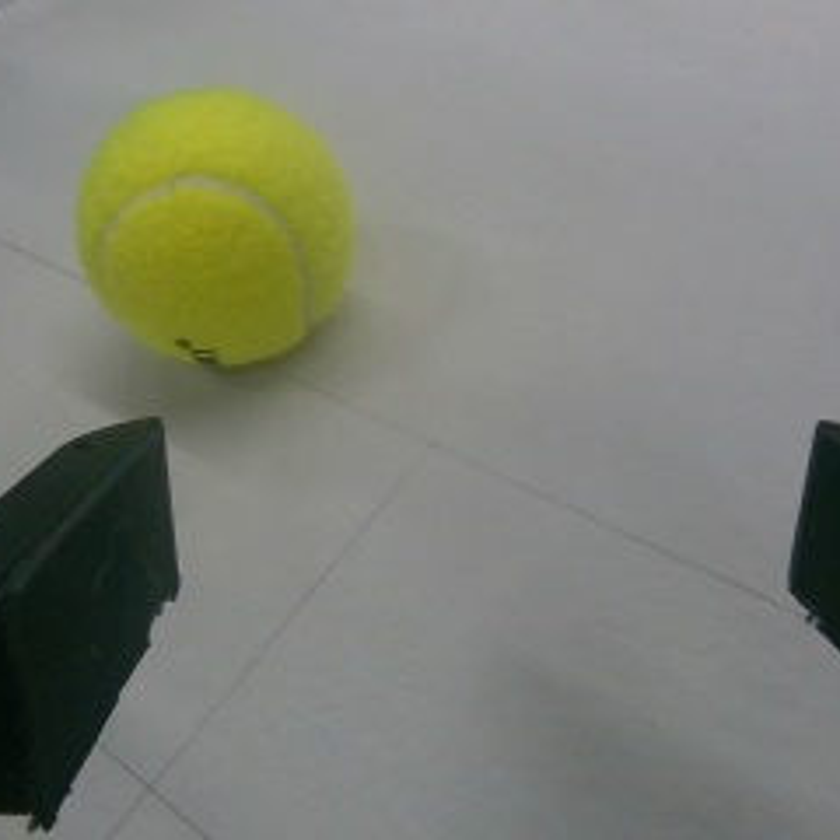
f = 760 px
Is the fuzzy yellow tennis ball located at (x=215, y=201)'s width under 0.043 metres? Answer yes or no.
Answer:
no
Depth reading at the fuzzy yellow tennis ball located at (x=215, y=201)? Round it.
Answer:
around 0.16 metres
